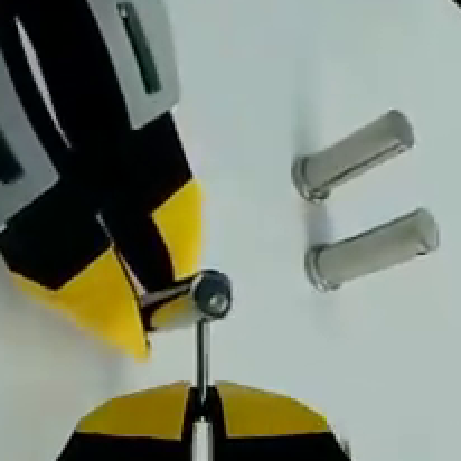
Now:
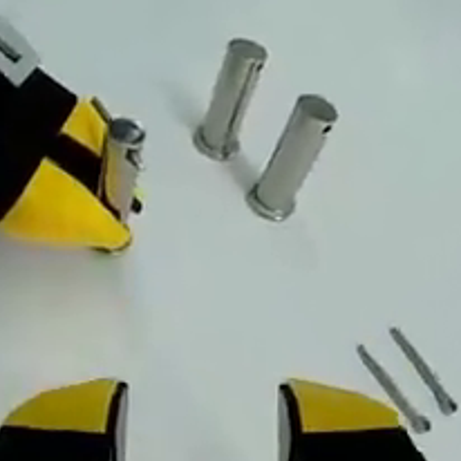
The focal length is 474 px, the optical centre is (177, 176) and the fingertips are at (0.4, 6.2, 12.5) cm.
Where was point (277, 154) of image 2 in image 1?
[361, 238]
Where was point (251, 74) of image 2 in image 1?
[388, 152]
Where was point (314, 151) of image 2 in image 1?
[395, 260]
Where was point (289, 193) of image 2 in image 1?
[345, 274]
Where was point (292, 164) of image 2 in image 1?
[367, 255]
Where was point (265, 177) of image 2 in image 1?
[335, 247]
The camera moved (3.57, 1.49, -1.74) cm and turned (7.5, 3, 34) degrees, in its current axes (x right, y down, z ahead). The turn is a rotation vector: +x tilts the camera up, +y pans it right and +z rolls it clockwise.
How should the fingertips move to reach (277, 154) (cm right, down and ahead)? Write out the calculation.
In image 1: (361, 238)
Lens distortion: too large to triangulate
Depth ≈ 22.1 cm
Right of the camera = (x - centre x) × depth / focal length = (277 - 177) × 22.1 / 474 = 4.7 cm
Down from the camera = (y - centre y) × depth / focal length = (154 - 176) × 22.1 / 474 = -1.0 cm
Offset = (right, down, depth) - fingertips = (4.7, -1.0, 22.1) - (0.4, 6.2, 12.5) = (4.3, -7.2, 9.6) cm
Would the fingertips close on that exact spot? no
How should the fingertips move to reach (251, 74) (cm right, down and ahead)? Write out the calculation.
In image 1: (388, 152)
Lens distortion: too large to triangulate
Depth ≈ 22.7 cm
Right of the camera ≈ 3.7 cm
Down from the camera ≈ -5.0 cm
Offset = (right, down, depth) - fingertips = (3.7, -5.0, 22.7) - (0.4, 6.2, 12.5) = (3.3, -11.2, 10.2) cm
Would the fingertips close on that exact spot? no
